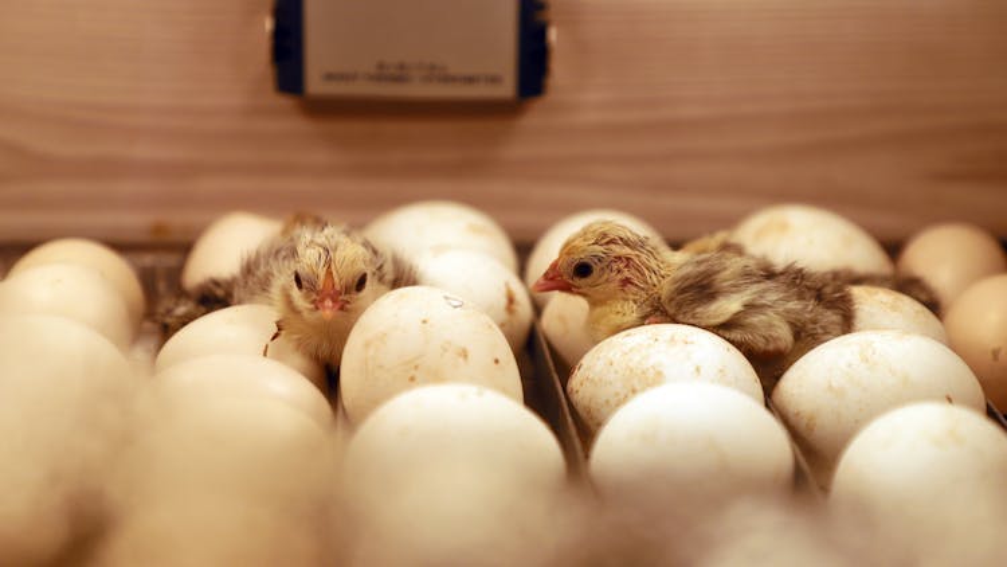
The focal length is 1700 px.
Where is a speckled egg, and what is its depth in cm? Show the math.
Position in the image: (866, 387)
Endpoints: (780, 414), (957, 358)
Apparent size = √((957 − 780)² + (414 − 358)²) = 186 px
Physical size ≈ 5.0 cm
Distance from the camera = focal length × physical size ÷ apparent size = 1700 × 5.0 ÷ 186 = 45.7 cm
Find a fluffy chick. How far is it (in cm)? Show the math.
Position in the image: (701, 293)
Endpoints: (553, 264), (851, 325)
Apparent size = √((851 − 553)² + (325 − 264)²) = 304 px
Physical size ≈ 9.3 cm
Distance from the camera = focal length × physical size ÷ apparent size = 1700 × 9.3 ÷ 304 = 52.0 cm
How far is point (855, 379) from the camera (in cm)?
45.3
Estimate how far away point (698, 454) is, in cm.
40.4
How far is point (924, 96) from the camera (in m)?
0.64
